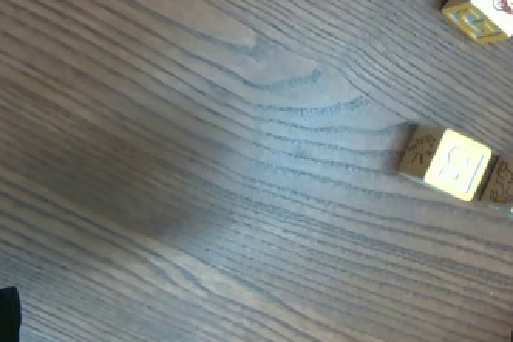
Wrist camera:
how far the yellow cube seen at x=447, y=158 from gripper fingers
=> 19.7cm
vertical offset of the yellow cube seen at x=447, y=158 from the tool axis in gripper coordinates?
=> 5.4cm down
